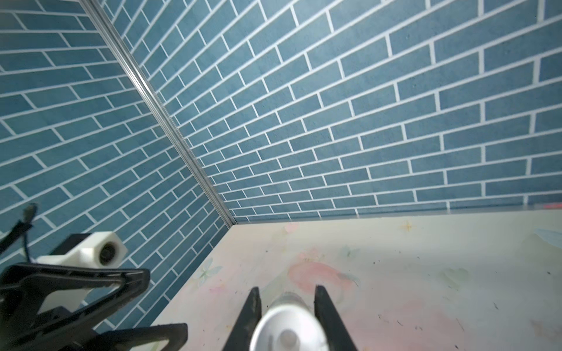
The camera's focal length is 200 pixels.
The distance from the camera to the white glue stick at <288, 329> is 7 cm.
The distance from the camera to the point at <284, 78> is 48 cm.
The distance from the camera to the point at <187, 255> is 74 cm.
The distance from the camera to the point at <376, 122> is 44 cm.
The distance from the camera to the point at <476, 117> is 37 cm.
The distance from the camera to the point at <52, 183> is 49 cm.
